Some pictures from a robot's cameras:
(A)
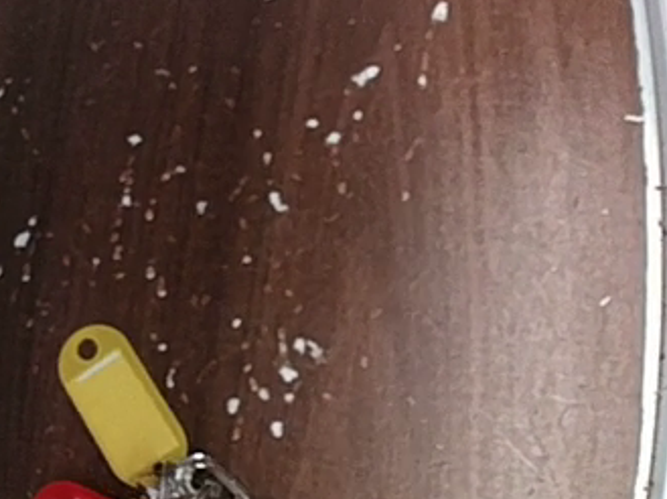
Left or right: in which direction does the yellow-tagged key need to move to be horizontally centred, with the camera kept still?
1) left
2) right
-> 2
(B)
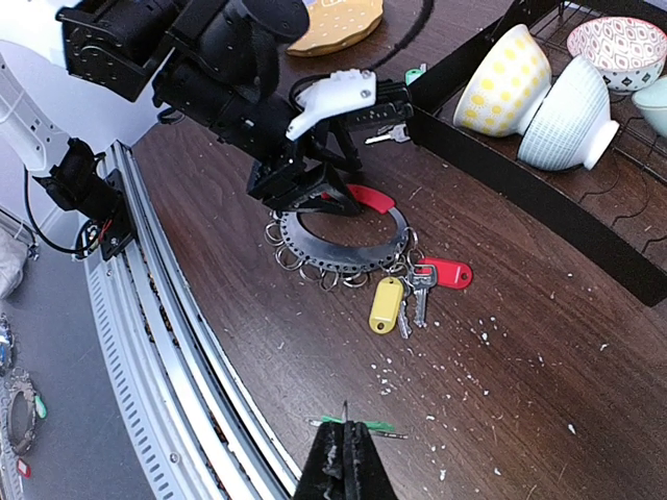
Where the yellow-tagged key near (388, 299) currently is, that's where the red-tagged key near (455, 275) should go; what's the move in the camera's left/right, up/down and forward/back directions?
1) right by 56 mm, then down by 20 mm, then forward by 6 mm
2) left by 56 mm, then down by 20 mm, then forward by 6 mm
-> 2
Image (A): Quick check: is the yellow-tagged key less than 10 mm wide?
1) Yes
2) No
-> 2
